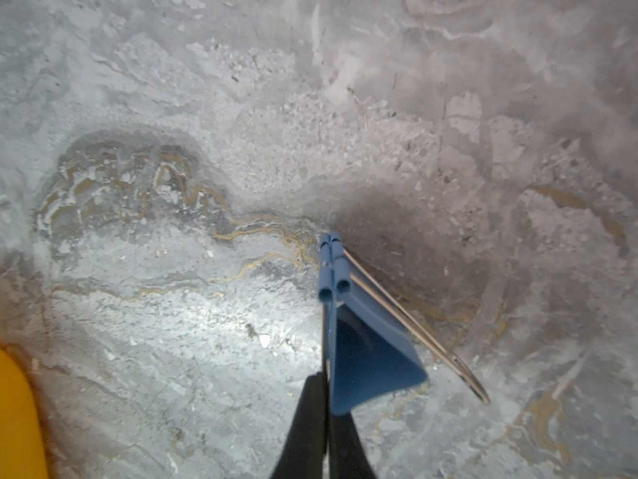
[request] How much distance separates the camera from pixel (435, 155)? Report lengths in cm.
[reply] 10.1
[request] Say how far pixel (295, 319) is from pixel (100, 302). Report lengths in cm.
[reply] 10.8
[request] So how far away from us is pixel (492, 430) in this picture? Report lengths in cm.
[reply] 11.4
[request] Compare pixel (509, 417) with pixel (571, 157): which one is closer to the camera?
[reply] pixel (571, 157)
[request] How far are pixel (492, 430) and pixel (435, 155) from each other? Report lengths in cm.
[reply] 11.2
